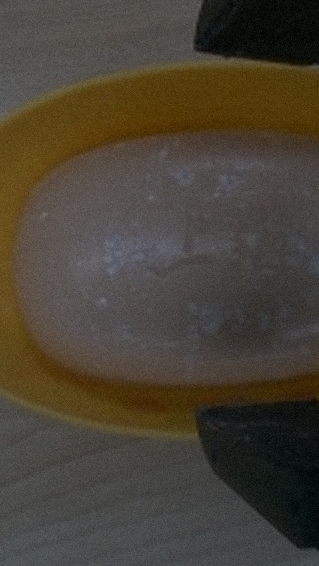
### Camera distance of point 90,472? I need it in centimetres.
Approximately 17.0 centimeters.

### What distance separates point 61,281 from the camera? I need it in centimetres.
Approximately 10.9 centimeters.

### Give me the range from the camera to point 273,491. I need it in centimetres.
Approximately 6.9 centimeters.

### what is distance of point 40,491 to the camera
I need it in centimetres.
Approximately 17.0 centimeters.

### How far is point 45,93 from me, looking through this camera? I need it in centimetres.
Approximately 17.3 centimeters.

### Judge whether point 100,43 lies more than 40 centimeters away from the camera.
No.

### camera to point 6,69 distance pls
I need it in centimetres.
Approximately 17.4 centimeters.

